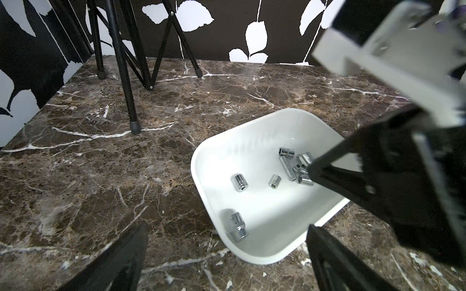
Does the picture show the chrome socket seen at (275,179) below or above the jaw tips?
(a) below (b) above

b

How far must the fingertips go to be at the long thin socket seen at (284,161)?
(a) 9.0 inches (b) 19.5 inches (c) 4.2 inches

a

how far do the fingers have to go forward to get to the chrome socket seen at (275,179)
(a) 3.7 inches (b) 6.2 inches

b

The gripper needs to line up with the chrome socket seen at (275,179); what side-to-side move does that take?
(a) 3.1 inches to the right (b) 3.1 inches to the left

a

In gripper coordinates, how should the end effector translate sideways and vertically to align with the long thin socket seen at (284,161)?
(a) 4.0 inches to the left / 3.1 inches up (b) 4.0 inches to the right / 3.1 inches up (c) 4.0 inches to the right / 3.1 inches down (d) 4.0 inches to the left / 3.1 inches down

c

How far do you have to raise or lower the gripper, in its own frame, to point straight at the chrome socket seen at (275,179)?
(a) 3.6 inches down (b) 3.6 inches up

a

